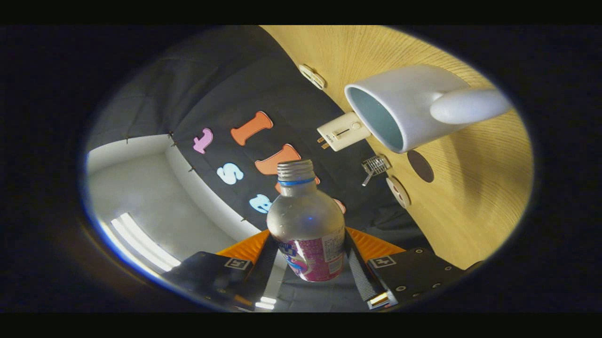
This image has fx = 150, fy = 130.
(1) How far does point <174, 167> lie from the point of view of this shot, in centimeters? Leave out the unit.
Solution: 120.2
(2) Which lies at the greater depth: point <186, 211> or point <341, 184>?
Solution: point <186, 211>
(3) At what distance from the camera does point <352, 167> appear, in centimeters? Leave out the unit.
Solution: 99.5
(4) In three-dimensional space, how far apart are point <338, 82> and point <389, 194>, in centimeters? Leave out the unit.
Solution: 108.6
